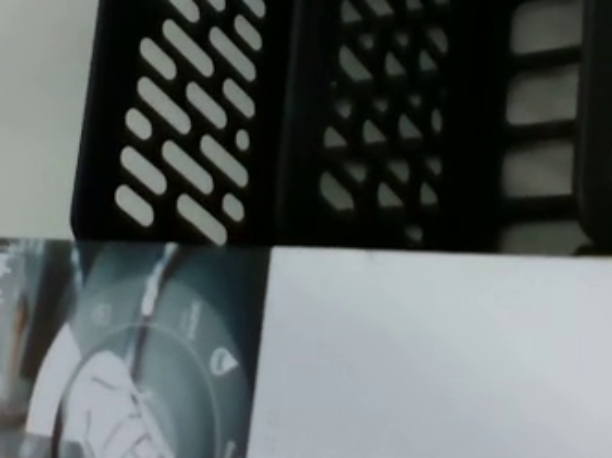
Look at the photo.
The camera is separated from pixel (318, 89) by 0.297m.
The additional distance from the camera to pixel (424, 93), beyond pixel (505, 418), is 0.160m.
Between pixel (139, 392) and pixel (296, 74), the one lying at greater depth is pixel (296, 74).
